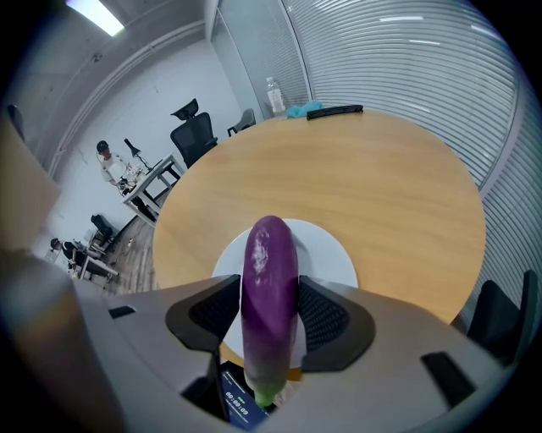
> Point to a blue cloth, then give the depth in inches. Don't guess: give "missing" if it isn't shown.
299,111, 20.9 in
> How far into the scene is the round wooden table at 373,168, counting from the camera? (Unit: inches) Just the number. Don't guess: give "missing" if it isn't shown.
7.3
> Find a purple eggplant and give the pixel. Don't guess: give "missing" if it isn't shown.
269,287
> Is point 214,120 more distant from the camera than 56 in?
yes
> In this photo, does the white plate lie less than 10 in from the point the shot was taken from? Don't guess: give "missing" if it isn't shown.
yes
